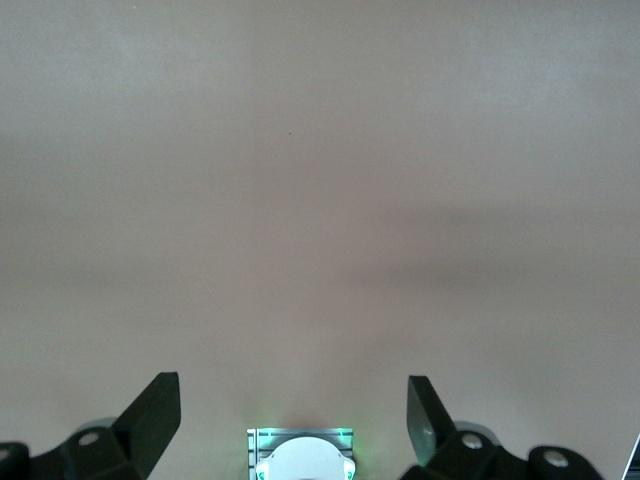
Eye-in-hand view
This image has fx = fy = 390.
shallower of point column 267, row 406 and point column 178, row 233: point column 178, row 233
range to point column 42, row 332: 62.9 cm
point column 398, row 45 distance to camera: 53.3 cm
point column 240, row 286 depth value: 62.5 cm
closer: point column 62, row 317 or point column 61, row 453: point column 61, row 453
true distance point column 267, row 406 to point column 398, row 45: 62.8 cm
